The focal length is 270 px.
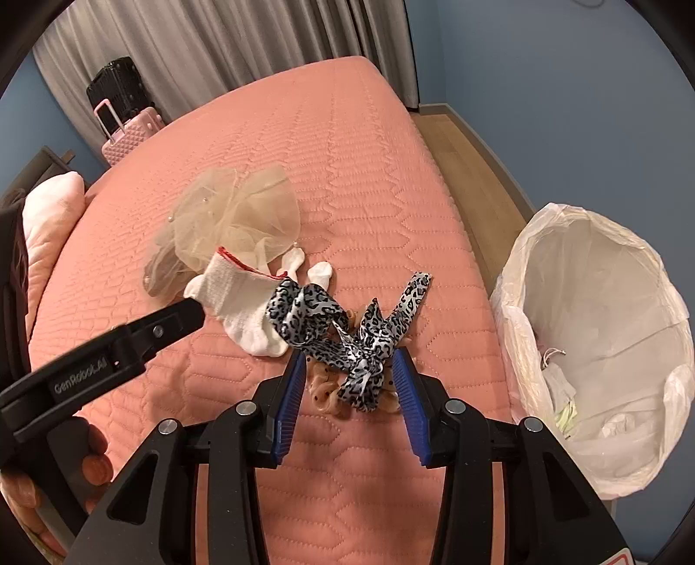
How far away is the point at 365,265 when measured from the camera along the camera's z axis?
0.664 ft

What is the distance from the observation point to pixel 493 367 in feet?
0.491

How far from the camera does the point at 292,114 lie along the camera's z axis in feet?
1.390

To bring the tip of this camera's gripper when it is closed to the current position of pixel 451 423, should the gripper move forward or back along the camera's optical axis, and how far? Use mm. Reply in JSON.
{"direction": "back", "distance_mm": 59}

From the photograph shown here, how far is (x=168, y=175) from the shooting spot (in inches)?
17.22

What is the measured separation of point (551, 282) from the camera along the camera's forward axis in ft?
0.756

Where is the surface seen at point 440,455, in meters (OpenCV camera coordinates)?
(0.026, 0.046, 0.062)

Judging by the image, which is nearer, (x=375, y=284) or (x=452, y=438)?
(x=452, y=438)

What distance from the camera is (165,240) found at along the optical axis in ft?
0.663

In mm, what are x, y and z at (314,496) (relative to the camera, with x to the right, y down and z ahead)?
(-20, 122, 125)

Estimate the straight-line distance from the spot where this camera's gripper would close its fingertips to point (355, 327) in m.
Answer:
0.041

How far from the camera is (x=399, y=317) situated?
0.164 m

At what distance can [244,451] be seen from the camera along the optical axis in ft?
0.198

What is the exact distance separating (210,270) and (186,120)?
1067mm

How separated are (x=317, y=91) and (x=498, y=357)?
621 mm

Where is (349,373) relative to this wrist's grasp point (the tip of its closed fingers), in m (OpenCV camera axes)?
(0.000, 0.009, 0.017)

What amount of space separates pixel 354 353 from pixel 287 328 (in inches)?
1.55

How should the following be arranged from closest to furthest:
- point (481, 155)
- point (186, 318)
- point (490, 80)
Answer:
point (186, 318) → point (490, 80) → point (481, 155)

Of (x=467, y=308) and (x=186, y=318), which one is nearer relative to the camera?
(x=186, y=318)

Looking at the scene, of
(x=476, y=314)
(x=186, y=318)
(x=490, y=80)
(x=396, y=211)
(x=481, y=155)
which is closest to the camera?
(x=186, y=318)

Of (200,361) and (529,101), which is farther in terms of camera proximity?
(529,101)

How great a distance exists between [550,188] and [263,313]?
86.0cm

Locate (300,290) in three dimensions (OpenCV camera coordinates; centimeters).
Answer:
(-2.7, 0.0, 15.1)

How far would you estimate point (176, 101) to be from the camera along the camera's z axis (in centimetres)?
110.1

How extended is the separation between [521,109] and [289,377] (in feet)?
3.267

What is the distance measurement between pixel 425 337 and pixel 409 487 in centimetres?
9.6

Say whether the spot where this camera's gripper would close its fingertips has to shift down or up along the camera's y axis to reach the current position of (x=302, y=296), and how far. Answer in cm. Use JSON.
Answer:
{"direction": "up", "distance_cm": 3.4}
